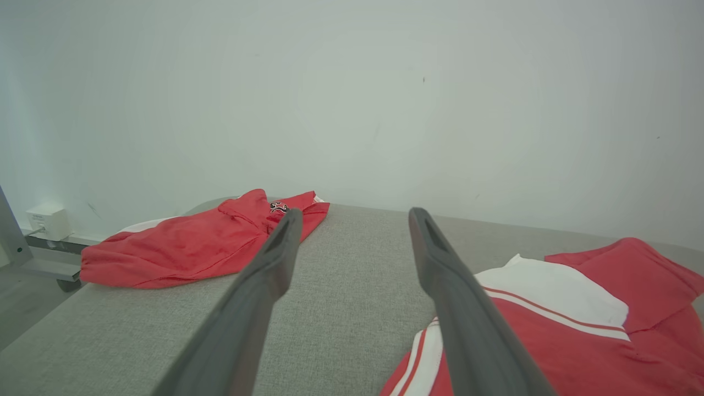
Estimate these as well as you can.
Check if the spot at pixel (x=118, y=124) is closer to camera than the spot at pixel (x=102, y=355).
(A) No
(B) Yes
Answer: A
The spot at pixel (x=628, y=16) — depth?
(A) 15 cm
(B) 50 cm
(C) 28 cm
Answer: B
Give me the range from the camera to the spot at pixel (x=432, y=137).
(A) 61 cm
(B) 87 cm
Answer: A
